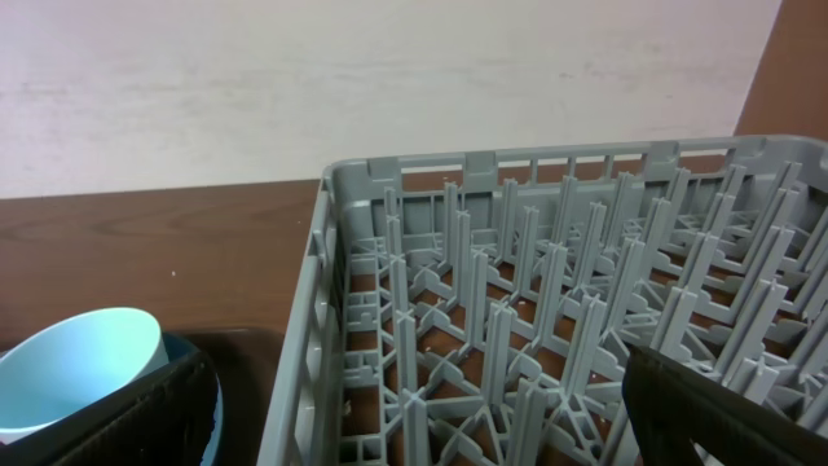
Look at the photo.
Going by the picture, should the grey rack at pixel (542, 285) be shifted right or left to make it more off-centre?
right
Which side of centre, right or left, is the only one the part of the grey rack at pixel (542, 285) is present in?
right
